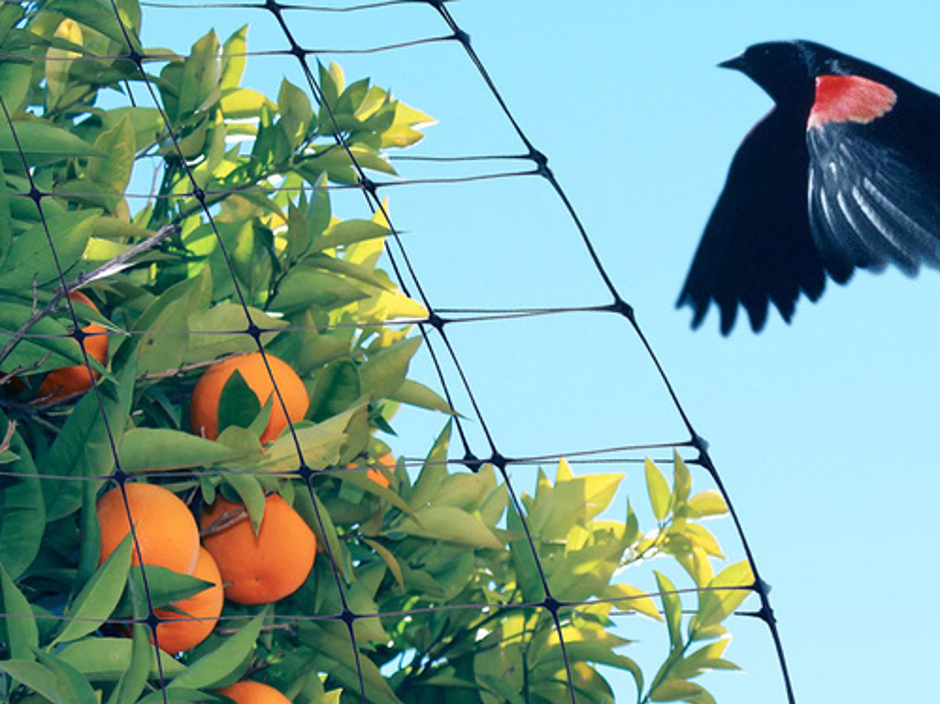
the ripe orange near (260, 388) grasp width	0.07m.
physical length of the green leaf near (87, 443)	0.11m.
Euclidean the ripe orange near (260, 388)–the green leaf near (87, 443)	0.12m.
